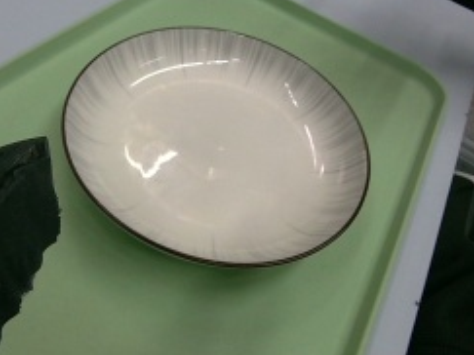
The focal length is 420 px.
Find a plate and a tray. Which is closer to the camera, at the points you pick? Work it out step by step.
Plate: pixel (217, 149), depth ≈ 26.7 cm
Tray: pixel (131, 311), depth ≈ 20.3 cm
Comparison: 20.3 < 26.7
Answer: tray
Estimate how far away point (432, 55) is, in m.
0.408
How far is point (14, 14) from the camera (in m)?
0.324
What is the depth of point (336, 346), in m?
0.214
